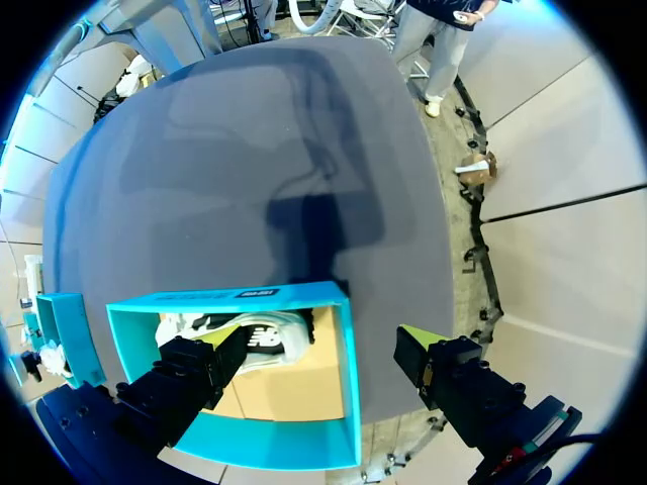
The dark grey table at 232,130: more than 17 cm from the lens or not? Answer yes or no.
Yes
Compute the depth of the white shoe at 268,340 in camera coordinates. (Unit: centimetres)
29.2 cm
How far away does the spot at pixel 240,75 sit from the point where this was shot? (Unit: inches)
14.3 in
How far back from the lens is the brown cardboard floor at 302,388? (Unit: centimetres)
33.6 cm
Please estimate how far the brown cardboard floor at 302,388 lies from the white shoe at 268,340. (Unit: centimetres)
13.9 cm
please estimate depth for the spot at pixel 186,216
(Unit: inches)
13.7 in
